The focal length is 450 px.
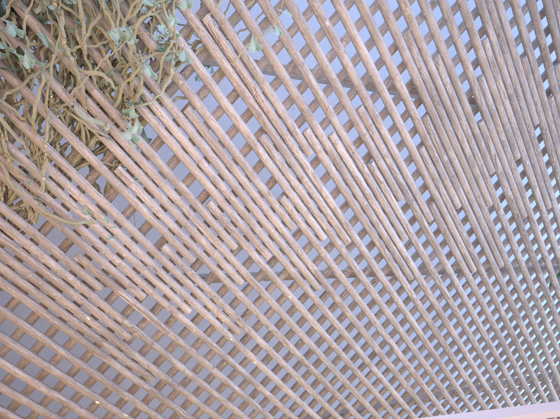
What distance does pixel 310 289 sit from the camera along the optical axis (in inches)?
81.1

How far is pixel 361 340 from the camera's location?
3.65 meters

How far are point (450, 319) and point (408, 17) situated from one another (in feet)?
4.58

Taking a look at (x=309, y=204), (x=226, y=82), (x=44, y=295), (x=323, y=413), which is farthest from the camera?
(x=226, y=82)

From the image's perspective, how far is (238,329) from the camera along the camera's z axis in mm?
1920

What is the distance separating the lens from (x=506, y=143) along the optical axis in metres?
2.45

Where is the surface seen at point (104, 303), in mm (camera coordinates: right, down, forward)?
(-656, 329, 1693)

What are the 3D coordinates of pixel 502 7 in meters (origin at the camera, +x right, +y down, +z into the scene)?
(0.92, -0.77, 2.34)

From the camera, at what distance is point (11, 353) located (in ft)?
9.29

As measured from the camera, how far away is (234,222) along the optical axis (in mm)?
1900

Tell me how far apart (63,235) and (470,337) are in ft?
8.24

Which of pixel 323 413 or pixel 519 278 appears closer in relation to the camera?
pixel 323 413

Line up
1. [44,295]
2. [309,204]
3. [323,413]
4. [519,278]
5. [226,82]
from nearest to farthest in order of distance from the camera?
[44,295]
[309,204]
[323,413]
[226,82]
[519,278]

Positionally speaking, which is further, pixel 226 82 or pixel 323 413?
pixel 226 82

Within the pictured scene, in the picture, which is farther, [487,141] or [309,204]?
[487,141]

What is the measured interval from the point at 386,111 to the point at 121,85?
108 centimetres

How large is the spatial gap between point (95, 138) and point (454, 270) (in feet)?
5.94

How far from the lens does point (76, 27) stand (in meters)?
1.64

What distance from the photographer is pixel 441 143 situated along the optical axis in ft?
7.50

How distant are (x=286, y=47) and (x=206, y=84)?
0.33 m

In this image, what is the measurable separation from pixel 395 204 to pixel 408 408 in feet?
3.69

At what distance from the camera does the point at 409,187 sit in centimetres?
225

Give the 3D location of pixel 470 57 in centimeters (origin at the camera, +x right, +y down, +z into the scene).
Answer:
(131, -96, 374)
